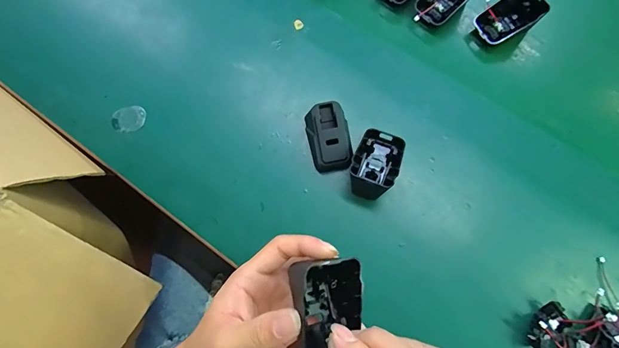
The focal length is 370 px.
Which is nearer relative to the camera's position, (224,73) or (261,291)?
(261,291)

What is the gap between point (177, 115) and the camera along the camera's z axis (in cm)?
40.9

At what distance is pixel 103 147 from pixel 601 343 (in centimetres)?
51.4

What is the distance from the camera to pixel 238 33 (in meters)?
0.431

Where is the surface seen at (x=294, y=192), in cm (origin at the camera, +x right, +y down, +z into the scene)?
(-1.5, 1.9, 37.8)

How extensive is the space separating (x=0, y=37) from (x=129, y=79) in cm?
19.2

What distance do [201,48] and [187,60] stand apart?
0.022 metres

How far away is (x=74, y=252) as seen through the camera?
0.354 m

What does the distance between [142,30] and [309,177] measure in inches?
10.82

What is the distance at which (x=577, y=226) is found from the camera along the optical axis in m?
0.359

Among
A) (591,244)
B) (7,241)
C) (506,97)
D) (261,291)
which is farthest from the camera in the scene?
(506,97)

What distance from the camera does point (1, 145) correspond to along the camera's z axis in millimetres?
444

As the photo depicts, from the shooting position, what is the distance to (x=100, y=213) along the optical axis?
1.653 feet

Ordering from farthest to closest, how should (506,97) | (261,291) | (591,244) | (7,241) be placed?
(506,97)
(591,244)
(7,241)
(261,291)

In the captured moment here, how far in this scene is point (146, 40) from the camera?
439 millimetres

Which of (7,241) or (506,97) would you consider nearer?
(7,241)

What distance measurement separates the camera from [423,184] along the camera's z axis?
37.6 cm

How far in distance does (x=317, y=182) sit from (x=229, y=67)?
171 millimetres

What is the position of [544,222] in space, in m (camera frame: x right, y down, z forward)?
(0.230, 0.047, 0.361)

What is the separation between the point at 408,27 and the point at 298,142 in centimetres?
19.8

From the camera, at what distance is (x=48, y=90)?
0.434m

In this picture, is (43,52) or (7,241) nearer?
(7,241)

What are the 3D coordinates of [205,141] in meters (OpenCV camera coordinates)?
(-0.113, -0.035, 0.401)
